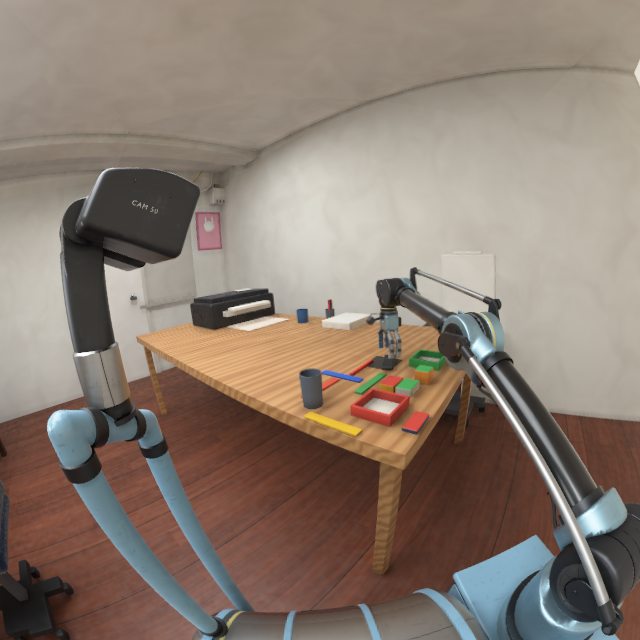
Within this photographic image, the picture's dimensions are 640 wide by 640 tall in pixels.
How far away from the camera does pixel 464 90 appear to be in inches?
59.05

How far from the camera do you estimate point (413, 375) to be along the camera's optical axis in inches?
39.25

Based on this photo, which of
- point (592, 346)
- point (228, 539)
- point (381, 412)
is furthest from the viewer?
point (592, 346)

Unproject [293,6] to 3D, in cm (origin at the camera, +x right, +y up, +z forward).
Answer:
(-14.6, 172.1, 84.8)

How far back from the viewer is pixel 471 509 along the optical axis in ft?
3.39

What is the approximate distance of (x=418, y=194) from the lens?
2026mm

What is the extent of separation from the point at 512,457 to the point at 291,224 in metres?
2.93

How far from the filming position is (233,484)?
1400 millimetres

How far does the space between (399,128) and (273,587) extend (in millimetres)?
3076

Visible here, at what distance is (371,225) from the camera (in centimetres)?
236.8

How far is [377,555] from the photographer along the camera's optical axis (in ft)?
2.52

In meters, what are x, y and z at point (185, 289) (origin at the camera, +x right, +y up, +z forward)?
(-1.825, 0.414, 3.520)

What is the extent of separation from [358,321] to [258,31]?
2011 millimetres

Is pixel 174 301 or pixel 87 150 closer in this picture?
pixel 87 150

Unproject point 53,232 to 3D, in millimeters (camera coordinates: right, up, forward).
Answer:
(-3010, 988, 2062)

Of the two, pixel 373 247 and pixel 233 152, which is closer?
pixel 373 247

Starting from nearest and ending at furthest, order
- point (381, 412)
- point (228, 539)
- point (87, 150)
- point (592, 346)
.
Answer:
1. point (381, 412)
2. point (228, 539)
3. point (592, 346)
4. point (87, 150)

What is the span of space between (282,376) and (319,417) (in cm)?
37.0

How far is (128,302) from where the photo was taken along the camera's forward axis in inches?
113.91

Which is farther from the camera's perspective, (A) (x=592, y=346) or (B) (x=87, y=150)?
(B) (x=87, y=150)

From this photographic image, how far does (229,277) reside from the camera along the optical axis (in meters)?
3.97

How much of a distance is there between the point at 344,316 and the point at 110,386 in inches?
69.74

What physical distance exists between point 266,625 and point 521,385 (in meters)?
0.59
